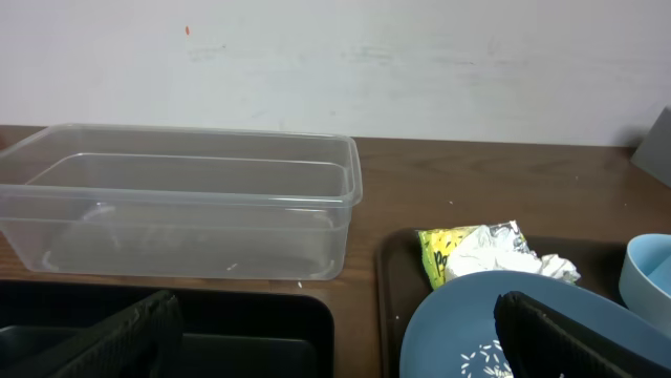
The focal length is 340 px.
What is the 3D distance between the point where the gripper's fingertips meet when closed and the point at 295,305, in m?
0.168

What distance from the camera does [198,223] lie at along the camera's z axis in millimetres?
280

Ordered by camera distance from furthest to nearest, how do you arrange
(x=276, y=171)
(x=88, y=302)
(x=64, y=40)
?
(x=64, y=40), (x=276, y=171), (x=88, y=302)

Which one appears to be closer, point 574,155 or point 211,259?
point 211,259

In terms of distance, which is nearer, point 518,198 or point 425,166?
point 518,198

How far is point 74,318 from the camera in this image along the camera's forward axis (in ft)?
0.855

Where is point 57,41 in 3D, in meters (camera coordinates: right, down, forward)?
(-0.436, -0.230, 0.522)

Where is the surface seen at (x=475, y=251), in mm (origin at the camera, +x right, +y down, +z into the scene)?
(131, 59, 325)

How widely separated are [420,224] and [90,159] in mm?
385

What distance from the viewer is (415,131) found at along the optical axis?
2.046ft

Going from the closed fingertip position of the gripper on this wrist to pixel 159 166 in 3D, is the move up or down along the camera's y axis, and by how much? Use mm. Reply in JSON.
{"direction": "up", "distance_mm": 60}

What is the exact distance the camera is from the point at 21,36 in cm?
51.7

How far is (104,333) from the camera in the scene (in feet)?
0.222

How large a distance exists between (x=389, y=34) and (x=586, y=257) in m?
0.409

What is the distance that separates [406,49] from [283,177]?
319 millimetres

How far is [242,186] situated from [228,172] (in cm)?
2.3

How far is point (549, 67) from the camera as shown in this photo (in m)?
0.575

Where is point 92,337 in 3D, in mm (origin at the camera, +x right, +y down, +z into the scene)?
(-48, 29, 66)

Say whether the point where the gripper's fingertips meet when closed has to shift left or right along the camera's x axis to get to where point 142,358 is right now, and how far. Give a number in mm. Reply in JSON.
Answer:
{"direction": "left", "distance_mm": 45}

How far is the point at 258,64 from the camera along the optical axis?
0.552 metres

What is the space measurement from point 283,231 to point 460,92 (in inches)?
17.68

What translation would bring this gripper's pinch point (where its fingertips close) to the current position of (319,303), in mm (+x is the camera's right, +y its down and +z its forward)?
(-13, 49, 151)

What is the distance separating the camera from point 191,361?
24.6cm

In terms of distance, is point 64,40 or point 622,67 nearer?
point 64,40

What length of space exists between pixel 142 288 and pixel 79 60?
0.483m

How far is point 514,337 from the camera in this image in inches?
3.45

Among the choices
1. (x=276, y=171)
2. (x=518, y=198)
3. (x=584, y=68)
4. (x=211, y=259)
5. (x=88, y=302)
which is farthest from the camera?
(x=584, y=68)
